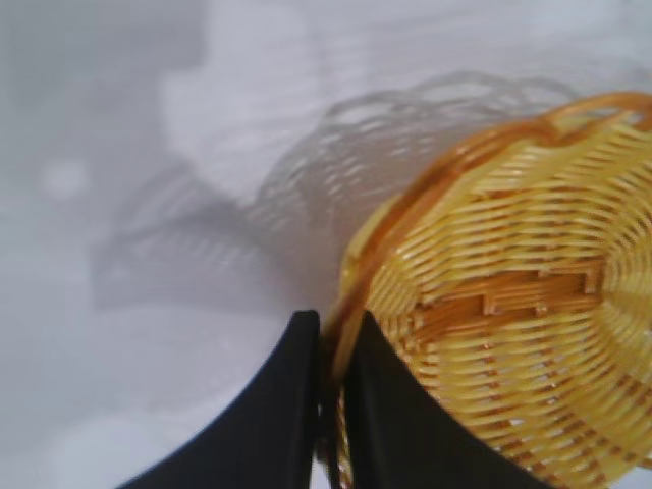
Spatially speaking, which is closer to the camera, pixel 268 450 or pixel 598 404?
pixel 268 450

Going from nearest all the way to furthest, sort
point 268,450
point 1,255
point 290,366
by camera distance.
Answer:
point 268,450 < point 290,366 < point 1,255

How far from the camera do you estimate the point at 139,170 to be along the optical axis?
0.490 ft

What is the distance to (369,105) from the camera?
163 millimetres

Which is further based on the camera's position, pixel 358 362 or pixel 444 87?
pixel 444 87

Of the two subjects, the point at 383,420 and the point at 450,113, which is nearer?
the point at 383,420

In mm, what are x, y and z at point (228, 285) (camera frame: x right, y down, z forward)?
(-33, 17, 165)

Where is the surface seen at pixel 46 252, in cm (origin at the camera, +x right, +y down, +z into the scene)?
(-8.0, 0.6, 14.8)

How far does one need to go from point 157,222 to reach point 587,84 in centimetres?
14.8

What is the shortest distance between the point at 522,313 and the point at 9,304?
156mm

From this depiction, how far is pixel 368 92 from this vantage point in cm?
16.2

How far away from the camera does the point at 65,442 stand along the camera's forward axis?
0.16 metres

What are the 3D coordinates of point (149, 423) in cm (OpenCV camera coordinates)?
(-5.8, 6.1, 16.9)

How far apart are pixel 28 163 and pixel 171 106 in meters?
0.04

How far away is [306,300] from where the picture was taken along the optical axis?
175mm

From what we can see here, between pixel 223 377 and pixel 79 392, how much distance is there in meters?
0.04

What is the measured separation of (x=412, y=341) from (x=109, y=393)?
0.10 m

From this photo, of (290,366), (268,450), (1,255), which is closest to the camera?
(268,450)

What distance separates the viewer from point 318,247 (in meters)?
0.17

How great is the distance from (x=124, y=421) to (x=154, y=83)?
10.4 cm

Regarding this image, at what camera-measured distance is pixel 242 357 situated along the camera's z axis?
173mm

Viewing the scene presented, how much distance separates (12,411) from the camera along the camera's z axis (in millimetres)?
156

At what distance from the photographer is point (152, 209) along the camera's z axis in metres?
0.15
